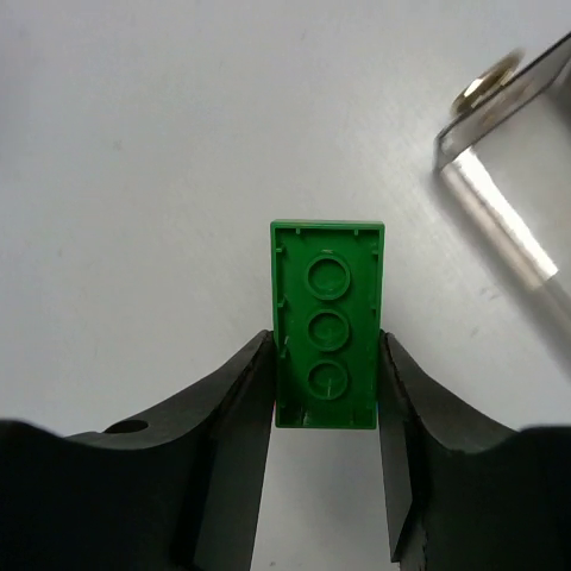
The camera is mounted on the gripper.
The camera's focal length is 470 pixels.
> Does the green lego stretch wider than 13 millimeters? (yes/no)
yes
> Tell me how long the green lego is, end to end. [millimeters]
The physical length of the green lego comes to roughly 66 millimeters.
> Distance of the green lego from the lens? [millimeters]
The green lego appears at a camera distance of 137 millimeters.
